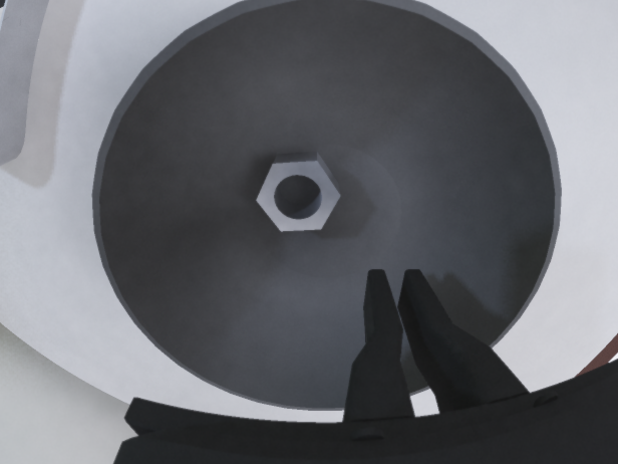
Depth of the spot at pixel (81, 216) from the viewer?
127 mm
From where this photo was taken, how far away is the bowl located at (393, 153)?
105 mm
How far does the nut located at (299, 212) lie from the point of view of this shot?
110 mm
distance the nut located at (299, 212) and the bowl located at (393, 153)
42 mm
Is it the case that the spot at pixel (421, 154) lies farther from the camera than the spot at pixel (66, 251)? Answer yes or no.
no
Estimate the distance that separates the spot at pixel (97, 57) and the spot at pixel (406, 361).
194 mm
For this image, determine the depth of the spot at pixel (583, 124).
94 mm
